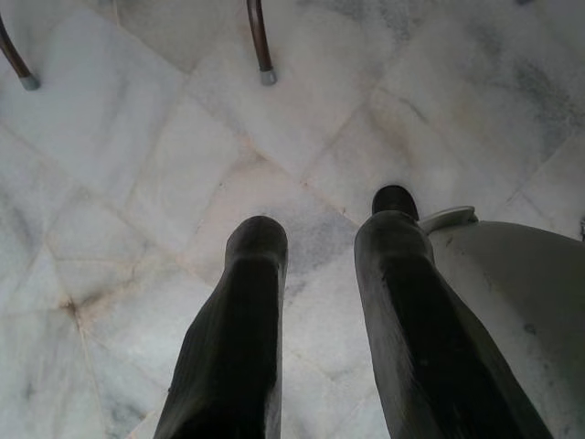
I want to know how far the pale marble floor at (138, 136) is from the camera. That's 627 millimeters.
